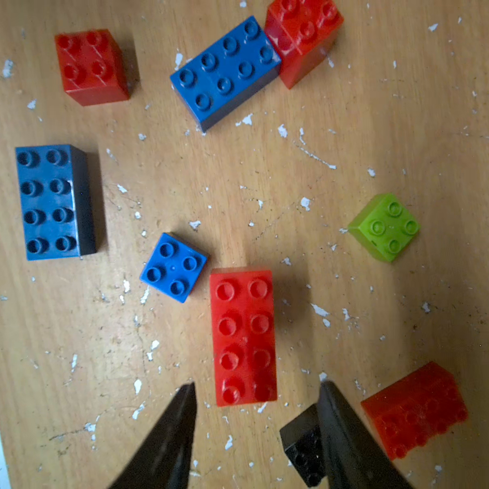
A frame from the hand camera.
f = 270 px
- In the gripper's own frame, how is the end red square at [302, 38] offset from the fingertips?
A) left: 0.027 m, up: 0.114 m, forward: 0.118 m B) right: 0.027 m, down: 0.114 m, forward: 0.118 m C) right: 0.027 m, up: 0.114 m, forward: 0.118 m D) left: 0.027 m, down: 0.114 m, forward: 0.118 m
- C
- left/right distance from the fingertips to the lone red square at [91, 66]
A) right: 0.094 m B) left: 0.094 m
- B
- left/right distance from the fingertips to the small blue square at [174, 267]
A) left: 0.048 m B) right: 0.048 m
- A
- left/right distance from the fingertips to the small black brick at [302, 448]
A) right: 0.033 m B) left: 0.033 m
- A
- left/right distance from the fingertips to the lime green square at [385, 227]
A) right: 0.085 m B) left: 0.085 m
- A
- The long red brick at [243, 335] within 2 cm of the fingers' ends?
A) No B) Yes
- A
